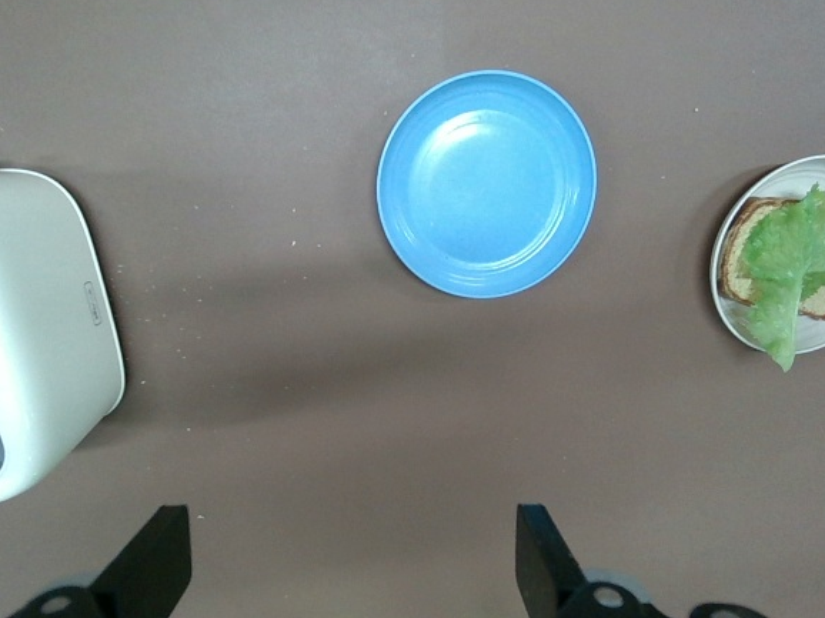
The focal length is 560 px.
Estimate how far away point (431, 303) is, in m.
0.535
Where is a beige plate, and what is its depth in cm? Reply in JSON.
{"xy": [738, 328], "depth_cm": 54.7}
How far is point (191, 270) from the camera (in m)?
0.506
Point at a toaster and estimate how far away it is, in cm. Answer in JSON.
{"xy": [30, 330], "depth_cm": 37.1}
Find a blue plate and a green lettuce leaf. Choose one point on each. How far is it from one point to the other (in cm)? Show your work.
Blue plate: pixel (486, 184), depth ~ 50.2 cm
Green lettuce leaf: pixel (795, 263), depth ~ 50.6 cm
Gap across the image ~ 29.6 cm
Depth gap = 50.6 - 50.2 = 0.4 cm
Total distance = sqrt(gap across the image**2 + depth gap**2) = sqrt(29.6**2 + 0.4**2) = 29.6 cm
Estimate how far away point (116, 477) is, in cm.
55.2
